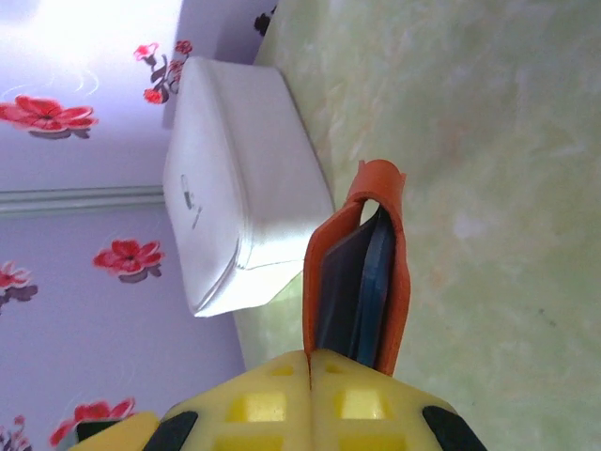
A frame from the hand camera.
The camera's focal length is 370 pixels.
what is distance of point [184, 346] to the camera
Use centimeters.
65.5cm
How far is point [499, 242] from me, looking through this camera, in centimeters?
20.4cm
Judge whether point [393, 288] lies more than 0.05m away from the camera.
Yes
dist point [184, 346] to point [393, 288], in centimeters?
63.4cm
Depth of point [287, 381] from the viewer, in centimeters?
7.5cm
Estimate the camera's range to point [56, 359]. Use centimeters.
57.0cm
